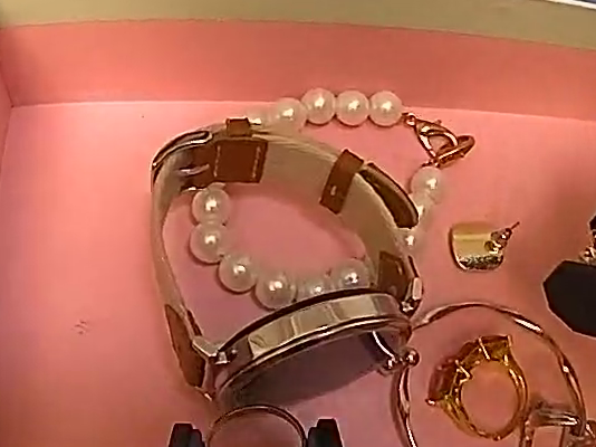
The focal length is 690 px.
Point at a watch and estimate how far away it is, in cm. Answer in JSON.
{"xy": [257, 155], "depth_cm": 15.5}
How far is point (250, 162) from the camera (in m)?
0.157
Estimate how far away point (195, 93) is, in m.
0.180
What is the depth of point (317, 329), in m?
0.121
